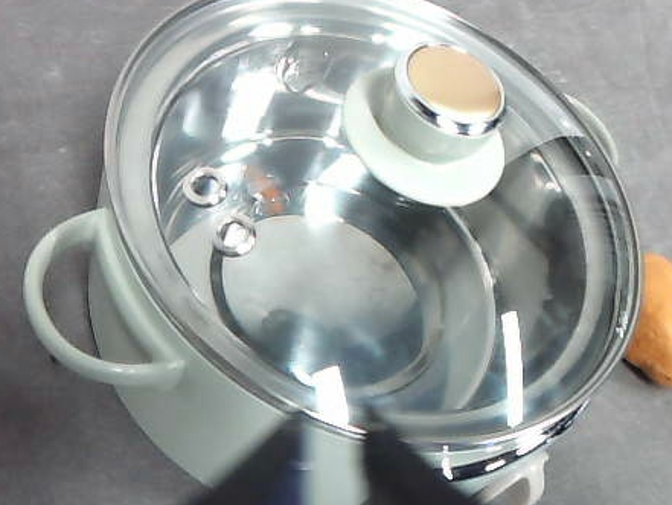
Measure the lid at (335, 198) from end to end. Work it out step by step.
Physical size ~ 23.7 cm
Edges: (110, 111), (632, 312)
Apparent size = sqrt((632 - 110)**2 + (312 - 111)**2) = 559 px
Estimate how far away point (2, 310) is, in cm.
36.4
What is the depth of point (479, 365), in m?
0.375
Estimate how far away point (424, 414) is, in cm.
25.7
